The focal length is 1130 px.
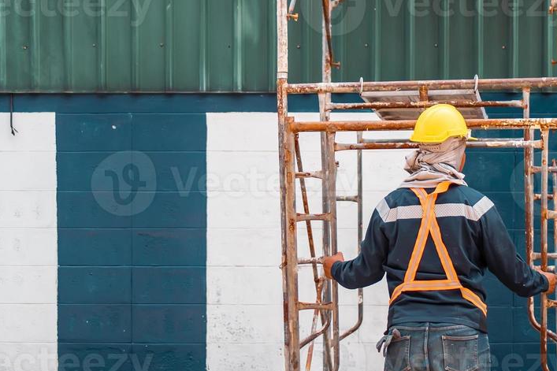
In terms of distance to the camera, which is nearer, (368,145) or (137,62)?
(368,145)

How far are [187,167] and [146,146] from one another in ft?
1.18

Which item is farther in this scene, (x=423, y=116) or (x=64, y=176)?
(x=64, y=176)

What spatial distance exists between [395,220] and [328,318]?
137cm

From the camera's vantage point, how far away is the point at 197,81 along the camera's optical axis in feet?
30.0

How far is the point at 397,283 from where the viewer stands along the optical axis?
554cm

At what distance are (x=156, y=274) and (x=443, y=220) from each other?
4.21 metres

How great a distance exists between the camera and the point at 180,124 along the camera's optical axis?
9160 millimetres

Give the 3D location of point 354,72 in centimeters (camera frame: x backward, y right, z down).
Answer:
(-900, 60, -90)

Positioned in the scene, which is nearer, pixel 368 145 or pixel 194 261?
pixel 368 145

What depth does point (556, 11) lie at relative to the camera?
764 cm

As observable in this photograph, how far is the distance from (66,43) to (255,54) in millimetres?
1510

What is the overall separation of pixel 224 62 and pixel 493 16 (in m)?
2.16

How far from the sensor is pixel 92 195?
364 inches

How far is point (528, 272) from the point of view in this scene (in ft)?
18.0

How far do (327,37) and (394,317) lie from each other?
262cm

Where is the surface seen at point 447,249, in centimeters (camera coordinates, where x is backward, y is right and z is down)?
(-543, 82, 31)

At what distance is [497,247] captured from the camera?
5.41m

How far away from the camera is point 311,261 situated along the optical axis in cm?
622

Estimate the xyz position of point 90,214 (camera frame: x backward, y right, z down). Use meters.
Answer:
(-9.24, -1.50, 0.24)

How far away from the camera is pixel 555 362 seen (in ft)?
28.8
